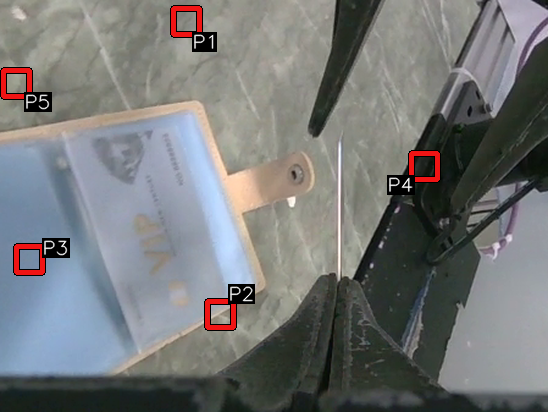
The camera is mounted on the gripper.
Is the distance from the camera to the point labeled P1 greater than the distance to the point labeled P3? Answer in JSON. {"value": true}
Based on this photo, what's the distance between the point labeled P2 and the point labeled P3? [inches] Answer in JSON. {"value_in": 4}
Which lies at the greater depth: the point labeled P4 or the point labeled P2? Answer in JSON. {"value": "point labeled P4"}
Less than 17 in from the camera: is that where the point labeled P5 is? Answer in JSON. {"value": true}
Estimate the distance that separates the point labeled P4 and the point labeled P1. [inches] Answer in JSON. {"value_in": 9}
